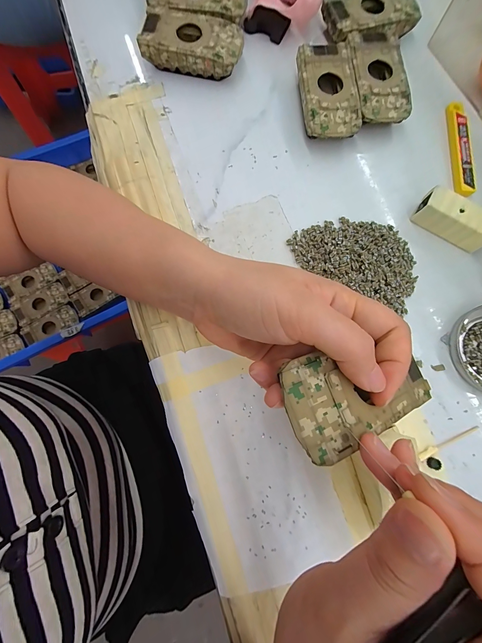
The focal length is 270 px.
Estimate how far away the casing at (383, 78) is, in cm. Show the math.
Opposite edges: (360, 33), (378, 124)
Physical span ≈ 9.2 cm
Apparent span = sqrt((378 - 360)^2 + (124 - 33)^2) = 93 px
Depth = focal length * physical span / apparent span = 270 * 9.2 / 93 = 26.7 cm
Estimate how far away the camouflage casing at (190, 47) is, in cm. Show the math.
Opposite edges: (140, 32), (241, 54)
Physical span ≈ 10.5 cm
Apparent span = sqrt((241 - 140)^2 + (54 - 32)^2) = 103 px
Depth = focal length * physical span / apparent span = 270 * 10.5 / 103 = 27.5 cm
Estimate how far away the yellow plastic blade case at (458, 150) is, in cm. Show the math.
Opposite edges: (455, 102), (465, 197)
Physical span ≈ 9.4 cm
Apparent span = sqrt((465 - 455)^2 + (197 - 102)^2) = 96 px
Depth = focal length * physical span / apparent span = 270 * 9.4 / 96 = 26.4 cm
